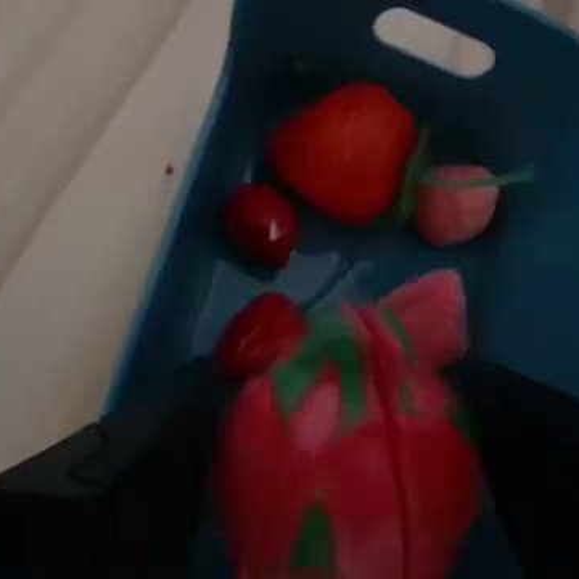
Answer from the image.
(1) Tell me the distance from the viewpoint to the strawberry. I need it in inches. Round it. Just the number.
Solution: 5
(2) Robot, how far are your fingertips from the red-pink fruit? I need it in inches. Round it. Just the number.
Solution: 1
